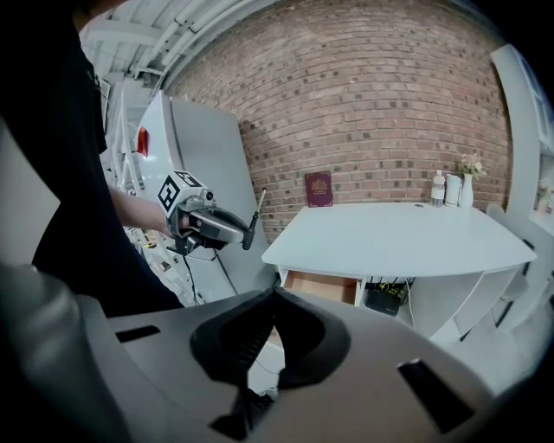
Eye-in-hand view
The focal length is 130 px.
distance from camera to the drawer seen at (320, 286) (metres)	0.54
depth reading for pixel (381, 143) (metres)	0.56
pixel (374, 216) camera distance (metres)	0.56
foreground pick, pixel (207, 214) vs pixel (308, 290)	pixel (207, 214)
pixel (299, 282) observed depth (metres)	0.59
